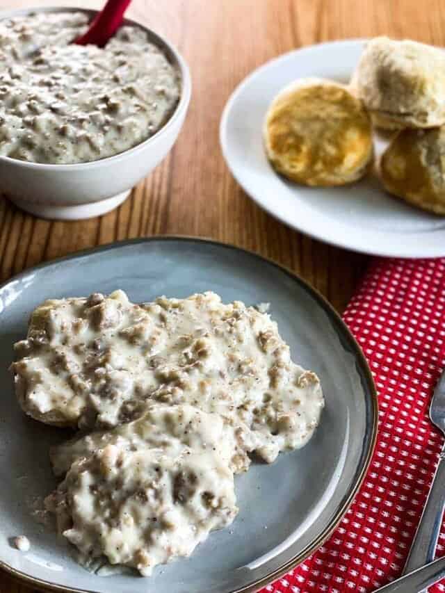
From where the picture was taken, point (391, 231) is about 63.8 cm away.
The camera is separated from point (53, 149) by 57.8 cm.
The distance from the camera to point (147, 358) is 52.7 cm.
